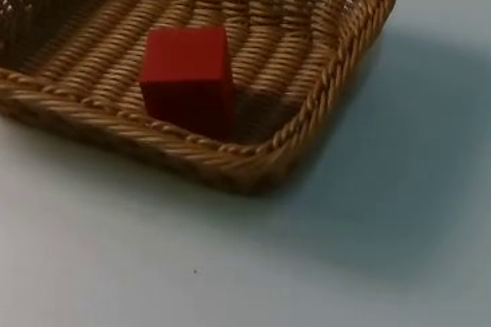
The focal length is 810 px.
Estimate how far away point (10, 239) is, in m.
0.50
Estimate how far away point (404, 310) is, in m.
0.45
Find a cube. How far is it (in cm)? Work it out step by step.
Position in the image: (187, 74)
Opposite edges: (139, 82), (232, 82)
Apparent size = 232 - 139 = 93 px
Physical size ≈ 5.7 cm
Depth = focal length · physical size / apparent size = 810 · 5.7 / 93 = 49.6 cm
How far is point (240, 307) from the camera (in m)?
0.46
